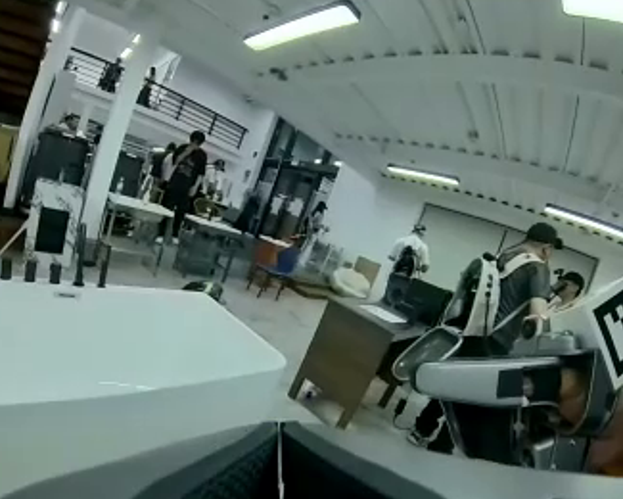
- the bathtub near x=29, y=361 camera range: 0.48 m
- measured depth of the spot at x=54, y=110: 2.79 m
